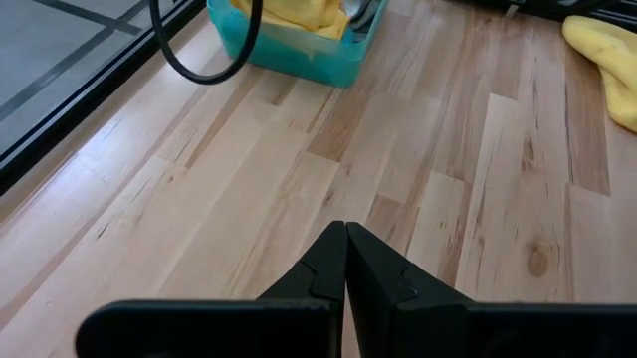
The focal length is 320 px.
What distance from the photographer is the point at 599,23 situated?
43.9 cm

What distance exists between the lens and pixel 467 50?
0.43 m

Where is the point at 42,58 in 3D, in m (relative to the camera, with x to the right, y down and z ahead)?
(-1.416, -0.633, 1.622)

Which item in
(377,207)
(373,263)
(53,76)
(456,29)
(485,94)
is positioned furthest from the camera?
(53,76)

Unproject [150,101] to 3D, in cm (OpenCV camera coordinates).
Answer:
(-19.3, -9.1, 36.3)

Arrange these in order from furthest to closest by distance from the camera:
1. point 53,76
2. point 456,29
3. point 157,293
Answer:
point 53,76 → point 456,29 → point 157,293

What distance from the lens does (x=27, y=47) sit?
1663mm

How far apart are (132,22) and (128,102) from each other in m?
1.87

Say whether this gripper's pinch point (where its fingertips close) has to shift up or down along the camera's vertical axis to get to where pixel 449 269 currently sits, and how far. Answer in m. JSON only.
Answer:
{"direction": "down", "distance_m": 0.057}

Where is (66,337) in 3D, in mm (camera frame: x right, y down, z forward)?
(-192, 117, 240)

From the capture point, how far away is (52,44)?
5.513ft

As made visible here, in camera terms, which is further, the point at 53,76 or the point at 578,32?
the point at 53,76

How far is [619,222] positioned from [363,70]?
12.25 inches

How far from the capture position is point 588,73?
42.0 centimetres

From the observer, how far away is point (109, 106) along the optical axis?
1.169 feet

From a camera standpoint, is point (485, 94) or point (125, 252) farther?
point (485, 94)

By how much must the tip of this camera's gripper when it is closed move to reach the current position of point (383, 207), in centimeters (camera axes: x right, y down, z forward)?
(5.0, 0.5, 19.8)

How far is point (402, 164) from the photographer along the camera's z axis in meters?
0.33

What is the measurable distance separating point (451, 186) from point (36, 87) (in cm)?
196.1

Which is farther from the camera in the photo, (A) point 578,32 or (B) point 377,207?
(A) point 578,32

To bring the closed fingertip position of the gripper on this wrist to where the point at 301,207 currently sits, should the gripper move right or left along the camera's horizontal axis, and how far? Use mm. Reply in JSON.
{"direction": "left", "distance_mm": 29}

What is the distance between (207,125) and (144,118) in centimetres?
7.0

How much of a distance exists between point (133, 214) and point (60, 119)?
0.14 metres

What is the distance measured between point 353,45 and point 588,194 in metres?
0.28

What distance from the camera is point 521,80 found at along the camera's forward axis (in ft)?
1.34

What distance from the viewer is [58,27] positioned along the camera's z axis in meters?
1.76

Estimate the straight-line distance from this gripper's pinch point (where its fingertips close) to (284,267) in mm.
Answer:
178
